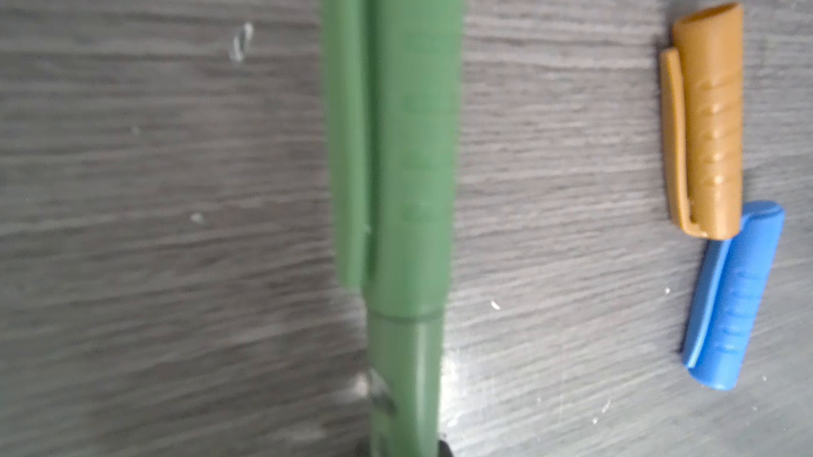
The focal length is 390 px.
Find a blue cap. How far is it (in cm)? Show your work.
Location: (740, 257)
Edges: (701, 382), (755, 202)
Size in the image = √((755 - 701)² + (382 - 202)²) = 188 px
Physical size ≈ 5.8 cm
Depth = focal length × physical size / size in the image = 390 × 5.8 / 188 = 12.0 cm
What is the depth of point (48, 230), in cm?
6.0
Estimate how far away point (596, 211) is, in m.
0.104
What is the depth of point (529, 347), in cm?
10.8
